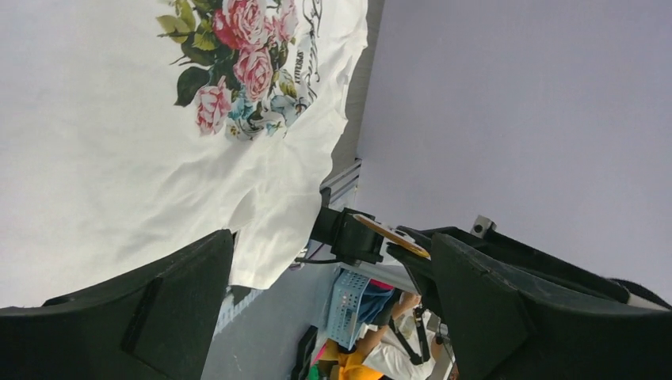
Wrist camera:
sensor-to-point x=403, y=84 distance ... 77.7 centimeters
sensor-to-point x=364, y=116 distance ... 82.7 centimeters
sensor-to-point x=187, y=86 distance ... 29.5 centimeters
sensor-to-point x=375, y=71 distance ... 79.0 centimeters
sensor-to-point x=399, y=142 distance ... 82.7 centimeters
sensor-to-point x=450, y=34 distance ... 71.2 centimeters
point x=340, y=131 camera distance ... 65.3 centimeters
